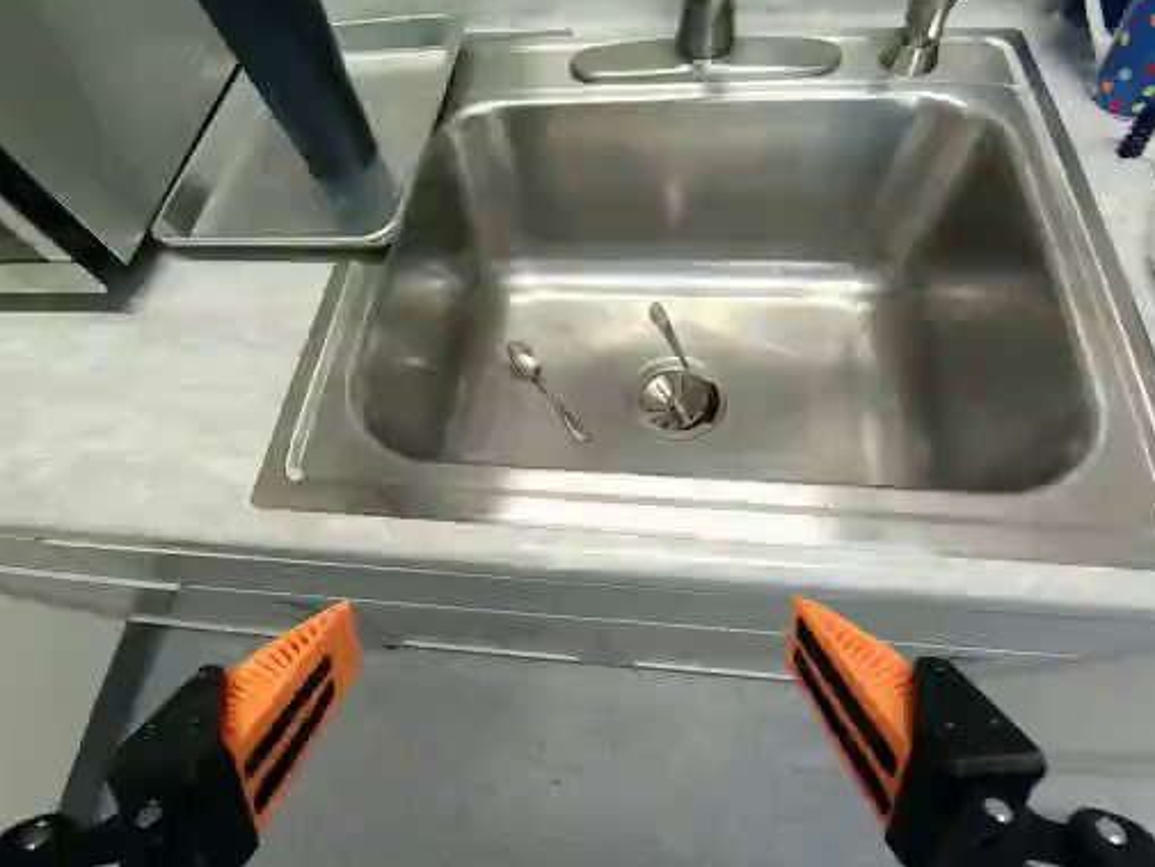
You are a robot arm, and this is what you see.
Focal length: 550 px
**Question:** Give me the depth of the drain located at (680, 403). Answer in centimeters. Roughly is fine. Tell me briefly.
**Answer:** Roughly 64 centimeters.

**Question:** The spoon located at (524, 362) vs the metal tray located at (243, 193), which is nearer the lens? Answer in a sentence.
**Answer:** The metal tray is closer to the camera.

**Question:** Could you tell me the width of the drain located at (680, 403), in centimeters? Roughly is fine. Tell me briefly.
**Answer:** The drain located at (680, 403): about 10 centimeters.

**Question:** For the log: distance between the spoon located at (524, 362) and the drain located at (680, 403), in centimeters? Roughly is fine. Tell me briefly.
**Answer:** Straight line: 19 centimeters.

